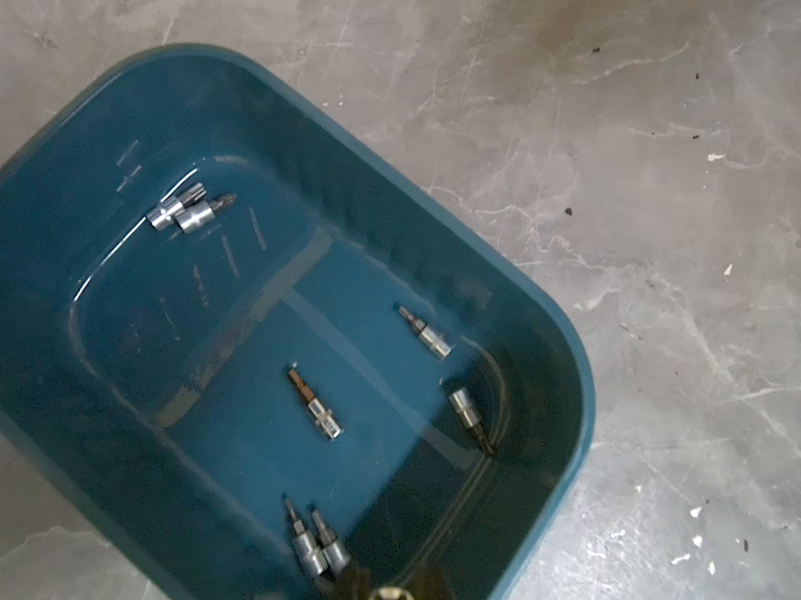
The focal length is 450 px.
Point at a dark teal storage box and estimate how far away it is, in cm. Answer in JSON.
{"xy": [116, 336], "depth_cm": 22.5}
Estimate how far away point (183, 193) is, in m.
0.239
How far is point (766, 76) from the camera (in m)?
0.284
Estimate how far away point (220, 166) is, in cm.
24.4
